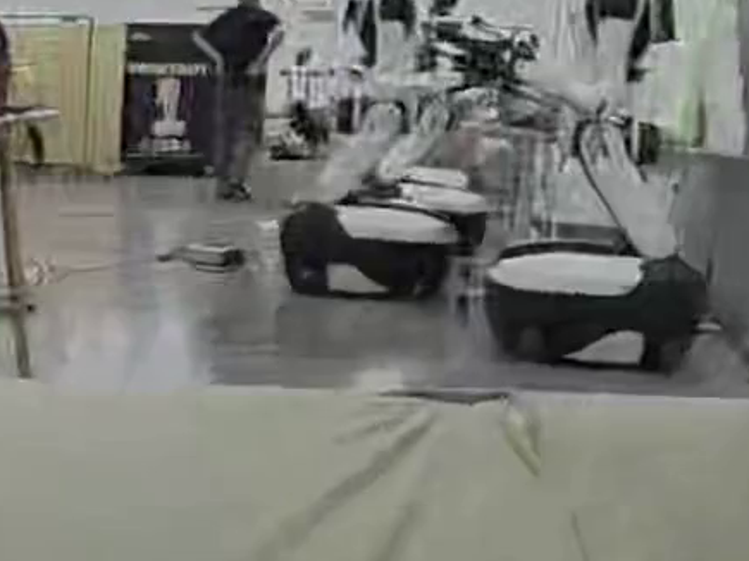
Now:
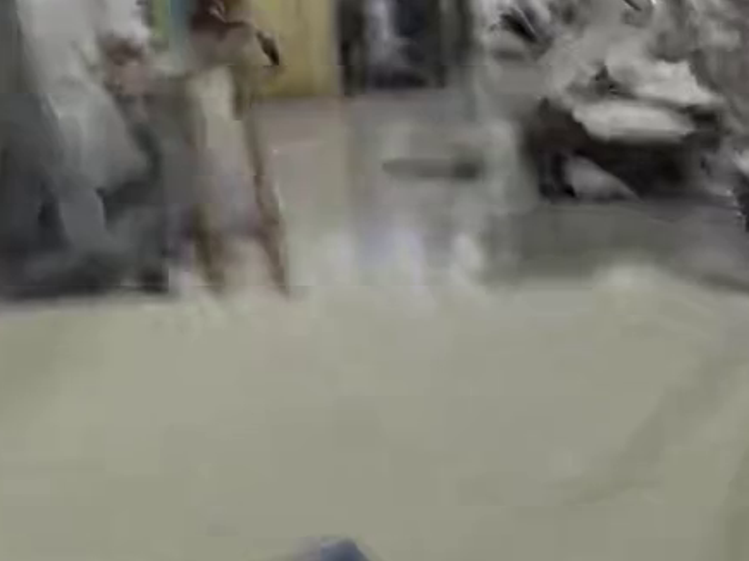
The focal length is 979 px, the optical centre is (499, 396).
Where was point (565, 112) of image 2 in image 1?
[328, 212]
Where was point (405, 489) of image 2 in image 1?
out of view
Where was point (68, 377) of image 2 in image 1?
out of view
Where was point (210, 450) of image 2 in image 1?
out of view
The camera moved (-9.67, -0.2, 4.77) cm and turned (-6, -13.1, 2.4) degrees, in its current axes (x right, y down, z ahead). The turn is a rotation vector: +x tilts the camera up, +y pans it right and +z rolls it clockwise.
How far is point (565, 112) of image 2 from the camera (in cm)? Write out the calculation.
Same point in image 1: (328, 212)
Lens distortion: too large to triangulate
Depth by eye ≈ 372.1 cm
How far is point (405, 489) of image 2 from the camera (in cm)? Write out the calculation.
Same point in image 1: out of view, so can't triangulate
Depth by eye ≈ 66.3 cm
